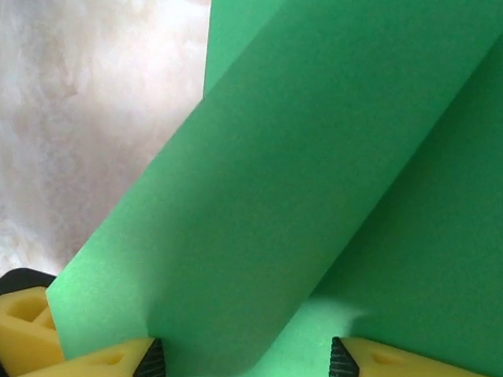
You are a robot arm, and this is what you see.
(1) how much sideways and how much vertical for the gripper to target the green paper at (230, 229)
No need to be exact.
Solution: 4 mm to the left; 33 mm up
